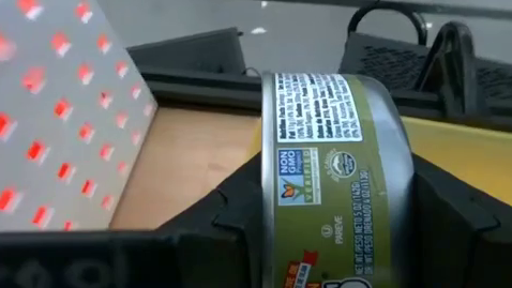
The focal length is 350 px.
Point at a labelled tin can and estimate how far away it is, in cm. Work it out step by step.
Location: (322, 178)
Endpoints: (261, 182), (410, 182)
Apparent size = 410 − 261 = 149 px
Real size ≈ 3.5 cm
Distance from the camera = focal length × real size ÷ apparent size = 350 × 3.5 ÷ 149 = 8.2 cm
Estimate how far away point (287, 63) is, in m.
1.34
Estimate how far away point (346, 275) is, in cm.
7.2
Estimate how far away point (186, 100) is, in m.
0.25
